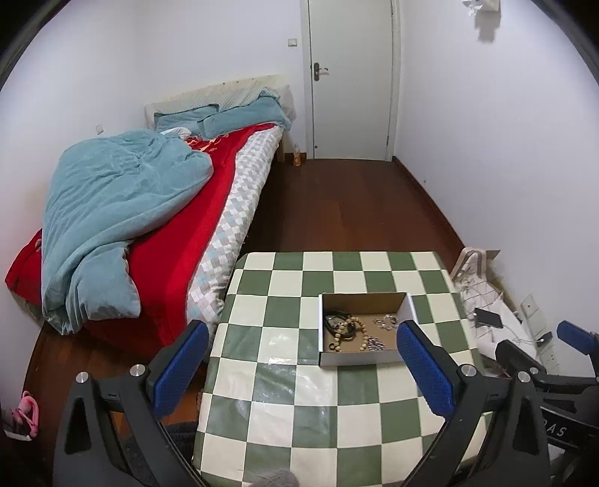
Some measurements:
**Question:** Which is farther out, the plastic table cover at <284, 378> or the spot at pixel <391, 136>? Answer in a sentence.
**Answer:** I'd go with the spot at pixel <391, 136>.

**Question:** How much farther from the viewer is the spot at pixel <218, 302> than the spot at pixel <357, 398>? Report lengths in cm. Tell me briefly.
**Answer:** By about 17.9 centimetres.

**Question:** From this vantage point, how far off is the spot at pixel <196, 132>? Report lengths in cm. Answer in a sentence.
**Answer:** I'd say 163.8 centimetres.

